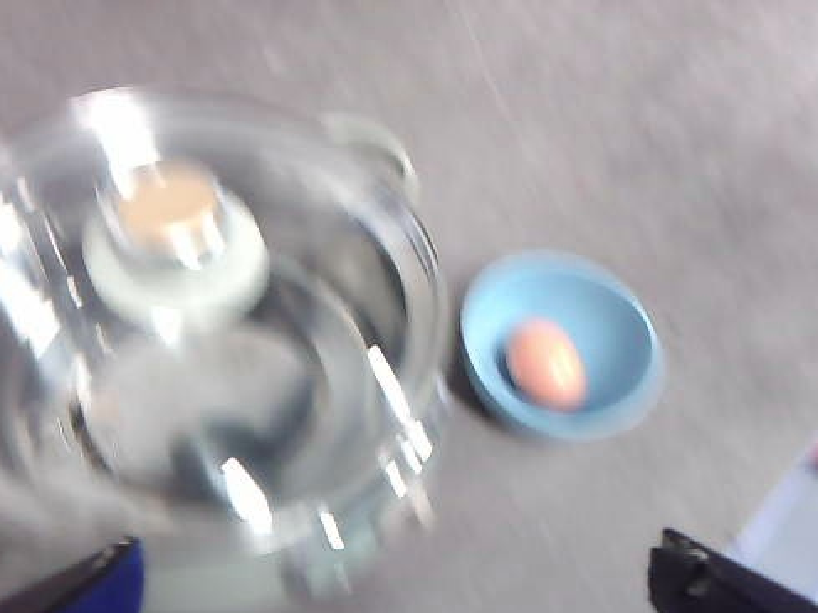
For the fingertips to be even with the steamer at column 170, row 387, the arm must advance 30.3 cm.
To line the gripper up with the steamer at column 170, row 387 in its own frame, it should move 13.3 cm left and 7.4 cm down.
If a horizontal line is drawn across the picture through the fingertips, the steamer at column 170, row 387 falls above it.
